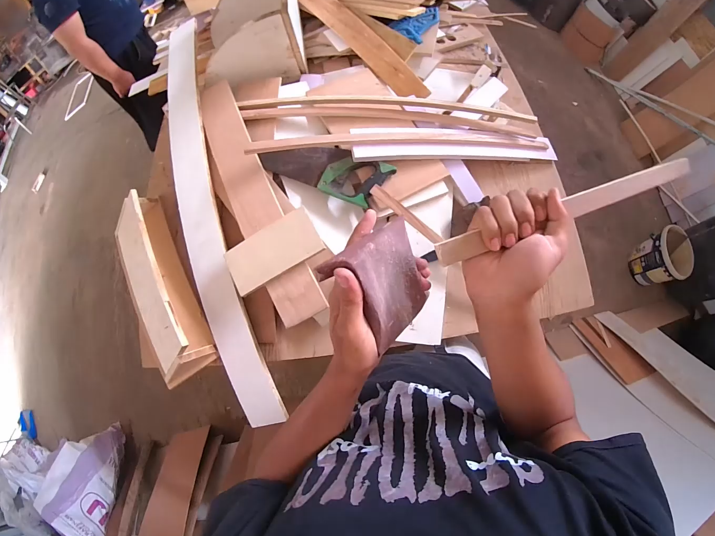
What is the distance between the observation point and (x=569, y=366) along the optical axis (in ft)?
3.647

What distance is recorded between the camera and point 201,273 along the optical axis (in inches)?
26.42

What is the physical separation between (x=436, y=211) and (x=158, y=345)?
734 millimetres

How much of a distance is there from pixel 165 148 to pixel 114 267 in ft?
3.743

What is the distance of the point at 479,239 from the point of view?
0.286 meters

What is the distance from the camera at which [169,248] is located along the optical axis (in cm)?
75.9

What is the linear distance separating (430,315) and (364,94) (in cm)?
55.7

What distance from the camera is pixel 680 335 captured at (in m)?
1.074

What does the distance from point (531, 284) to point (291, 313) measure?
0.482 m

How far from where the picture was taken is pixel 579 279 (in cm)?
71.0

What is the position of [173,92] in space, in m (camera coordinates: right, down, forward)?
(-0.529, -0.484, 0.699)

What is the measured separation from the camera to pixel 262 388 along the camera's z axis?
0.650m

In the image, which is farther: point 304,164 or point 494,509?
point 304,164

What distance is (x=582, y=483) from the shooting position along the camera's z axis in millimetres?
181

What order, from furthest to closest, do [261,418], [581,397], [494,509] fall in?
[581,397] → [261,418] → [494,509]

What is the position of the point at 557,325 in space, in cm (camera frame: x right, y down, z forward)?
(103.4, 30.3, 143.7)

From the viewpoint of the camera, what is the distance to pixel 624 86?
152.7 centimetres

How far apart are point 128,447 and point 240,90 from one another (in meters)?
1.739

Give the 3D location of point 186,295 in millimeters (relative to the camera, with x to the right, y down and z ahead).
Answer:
(-430, 67, 728)

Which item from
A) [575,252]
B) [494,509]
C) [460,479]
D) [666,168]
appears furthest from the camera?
[575,252]

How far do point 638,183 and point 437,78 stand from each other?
0.729 meters

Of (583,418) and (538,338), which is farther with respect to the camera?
(583,418)

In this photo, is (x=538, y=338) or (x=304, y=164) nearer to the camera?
(x=538, y=338)
